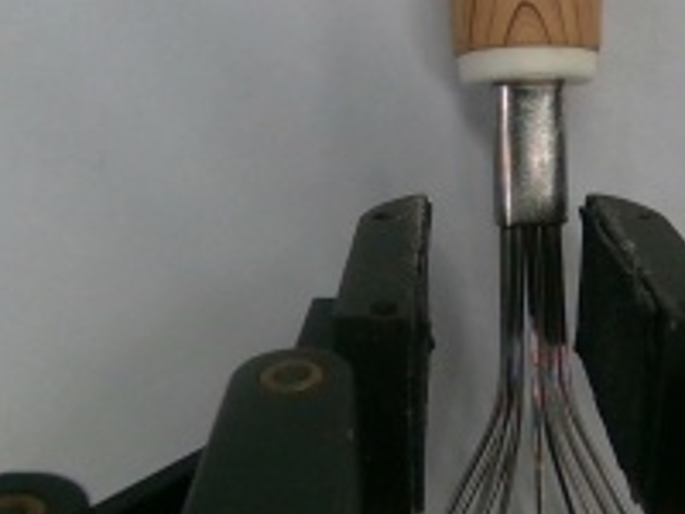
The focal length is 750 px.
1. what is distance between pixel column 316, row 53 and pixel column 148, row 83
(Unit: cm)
2.8 centimeters.
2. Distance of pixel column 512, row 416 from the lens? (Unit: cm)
10.4 centimeters.
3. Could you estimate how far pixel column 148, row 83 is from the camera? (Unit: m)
0.125 meters.
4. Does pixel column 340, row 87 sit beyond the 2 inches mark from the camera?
Yep.
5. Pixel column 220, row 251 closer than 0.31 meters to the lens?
Yep.
